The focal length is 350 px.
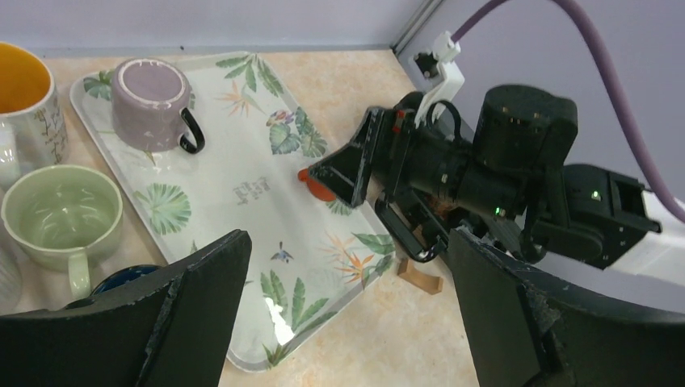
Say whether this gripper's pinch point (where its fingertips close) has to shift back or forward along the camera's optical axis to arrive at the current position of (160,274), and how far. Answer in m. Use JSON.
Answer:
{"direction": "back", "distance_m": 0.054}

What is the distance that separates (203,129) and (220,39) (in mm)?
205

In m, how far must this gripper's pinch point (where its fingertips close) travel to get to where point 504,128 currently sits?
0.176

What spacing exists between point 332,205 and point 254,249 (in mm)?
151

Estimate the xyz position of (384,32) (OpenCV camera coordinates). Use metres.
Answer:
(0.091, -0.399, 0.861)

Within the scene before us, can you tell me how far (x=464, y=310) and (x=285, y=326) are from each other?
14.42 inches

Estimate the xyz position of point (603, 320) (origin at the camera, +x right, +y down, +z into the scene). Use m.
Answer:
(0.044, 0.022, 0.059)

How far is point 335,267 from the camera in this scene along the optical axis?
1.715ft

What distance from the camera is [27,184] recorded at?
31.3 centimetres

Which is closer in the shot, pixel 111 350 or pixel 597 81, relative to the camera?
pixel 111 350

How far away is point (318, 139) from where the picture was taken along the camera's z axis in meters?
0.608

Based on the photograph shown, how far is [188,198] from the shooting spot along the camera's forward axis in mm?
457

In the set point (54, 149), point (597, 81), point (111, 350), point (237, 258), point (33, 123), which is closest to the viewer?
point (111, 350)

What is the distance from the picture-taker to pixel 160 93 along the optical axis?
0.411 m

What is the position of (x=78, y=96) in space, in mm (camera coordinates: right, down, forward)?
(-345, -125, 442)

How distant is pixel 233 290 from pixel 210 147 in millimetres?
422

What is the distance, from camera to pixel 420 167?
340mm

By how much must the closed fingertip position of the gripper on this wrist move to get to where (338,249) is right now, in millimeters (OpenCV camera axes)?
(-16, 67, 388)

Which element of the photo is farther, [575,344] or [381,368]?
[381,368]

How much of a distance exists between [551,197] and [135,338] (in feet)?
0.963

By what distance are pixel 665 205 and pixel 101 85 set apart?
0.641 m

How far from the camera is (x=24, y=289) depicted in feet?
1.132

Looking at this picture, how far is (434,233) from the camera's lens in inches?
23.58

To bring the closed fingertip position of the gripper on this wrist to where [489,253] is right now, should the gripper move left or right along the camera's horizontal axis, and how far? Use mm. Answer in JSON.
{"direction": "right", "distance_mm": 45}

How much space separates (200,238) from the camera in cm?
44.3

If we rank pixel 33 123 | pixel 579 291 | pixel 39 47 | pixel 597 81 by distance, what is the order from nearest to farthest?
pixel 579 291, pixel 33 123, pixel 39 47, pixel 597 81

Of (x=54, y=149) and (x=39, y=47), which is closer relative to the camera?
(x=54, y=149)
